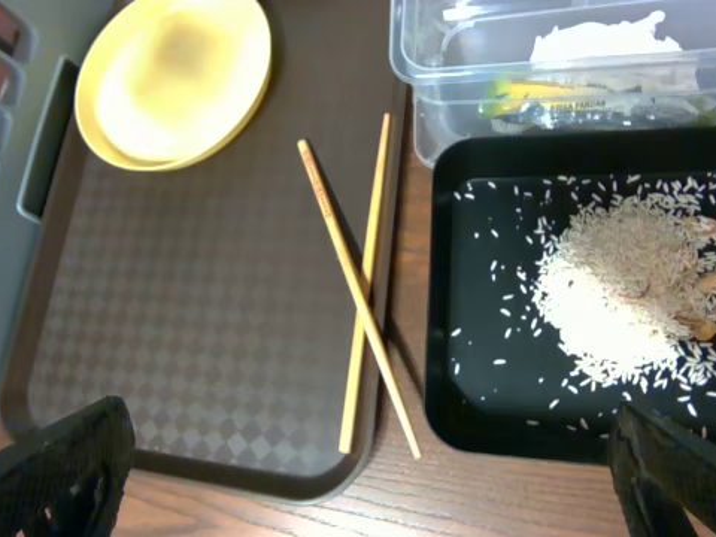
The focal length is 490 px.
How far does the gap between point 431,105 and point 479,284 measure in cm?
11.7

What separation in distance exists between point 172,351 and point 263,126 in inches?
7.44

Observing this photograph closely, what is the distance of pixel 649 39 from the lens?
0.996 feet

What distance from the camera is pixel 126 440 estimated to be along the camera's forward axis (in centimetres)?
9.5

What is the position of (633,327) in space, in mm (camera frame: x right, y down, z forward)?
(164, 35, 284)

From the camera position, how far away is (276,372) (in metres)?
0.336

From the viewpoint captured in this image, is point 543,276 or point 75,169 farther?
point 75,169

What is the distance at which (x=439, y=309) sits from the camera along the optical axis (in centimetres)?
31.1

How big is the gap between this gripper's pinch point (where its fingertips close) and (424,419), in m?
0.220

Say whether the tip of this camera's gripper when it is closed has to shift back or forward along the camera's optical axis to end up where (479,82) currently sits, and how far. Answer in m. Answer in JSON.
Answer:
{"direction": "forward", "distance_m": 0.158}

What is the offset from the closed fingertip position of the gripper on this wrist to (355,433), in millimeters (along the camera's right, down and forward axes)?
(-2, 71, 215)

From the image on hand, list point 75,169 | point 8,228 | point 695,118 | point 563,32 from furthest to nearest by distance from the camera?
point 75,169 > point 8,228 > point 563,32 > point 695,118

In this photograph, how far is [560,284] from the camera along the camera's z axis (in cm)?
30.1

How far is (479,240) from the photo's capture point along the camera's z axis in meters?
0.322

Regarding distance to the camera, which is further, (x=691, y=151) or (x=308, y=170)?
(x=308, y=170)

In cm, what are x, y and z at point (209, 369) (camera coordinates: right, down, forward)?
(-10.6, 7.2, 35.0)

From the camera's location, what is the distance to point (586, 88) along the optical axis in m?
0.259

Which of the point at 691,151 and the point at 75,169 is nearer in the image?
the point at 691,151

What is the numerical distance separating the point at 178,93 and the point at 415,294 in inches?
10.70

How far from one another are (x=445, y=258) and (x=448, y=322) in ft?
0.139

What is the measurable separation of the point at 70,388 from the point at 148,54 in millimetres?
293

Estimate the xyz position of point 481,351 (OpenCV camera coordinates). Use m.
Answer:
(0.078, 0.052, 0.304)

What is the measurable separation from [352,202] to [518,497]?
0.218 m

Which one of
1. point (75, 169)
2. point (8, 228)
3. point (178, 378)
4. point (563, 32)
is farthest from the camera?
point (75, 169)

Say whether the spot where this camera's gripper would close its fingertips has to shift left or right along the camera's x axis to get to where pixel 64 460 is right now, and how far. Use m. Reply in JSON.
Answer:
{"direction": "left", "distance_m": 0.047}

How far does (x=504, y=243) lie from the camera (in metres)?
0.317

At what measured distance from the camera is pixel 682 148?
0.283m
